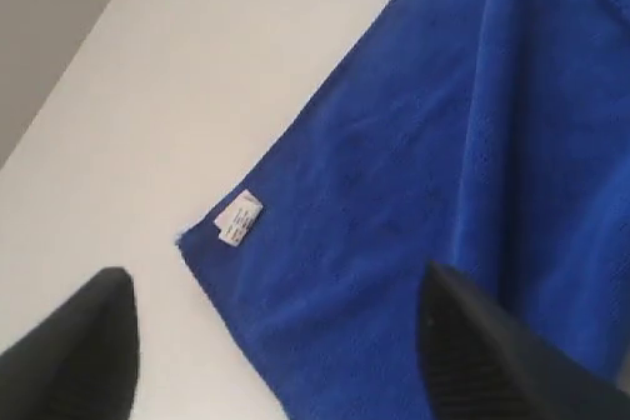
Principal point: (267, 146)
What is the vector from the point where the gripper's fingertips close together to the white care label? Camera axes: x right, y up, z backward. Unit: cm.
(-2.2, -1.4, -25.9)
